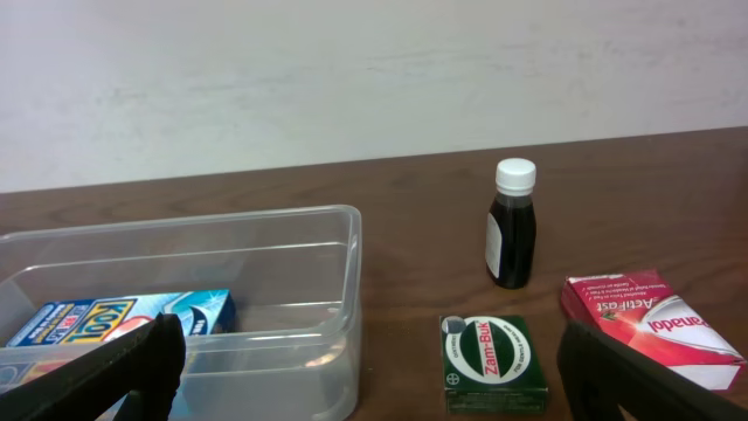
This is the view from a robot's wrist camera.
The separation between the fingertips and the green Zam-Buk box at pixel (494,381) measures 0.179 m.
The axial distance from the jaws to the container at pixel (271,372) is 0.077 m.
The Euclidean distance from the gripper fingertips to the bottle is 0.244 m.
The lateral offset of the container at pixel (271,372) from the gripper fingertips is 0.054 m to the left.
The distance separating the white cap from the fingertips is 0.233 m.
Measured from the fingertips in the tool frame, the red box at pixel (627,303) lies 0.181 m to the right, 0.101 m down and 0.145 m forward.
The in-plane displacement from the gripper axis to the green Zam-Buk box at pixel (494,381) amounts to 0.078 m to the right and 0.126 m down.
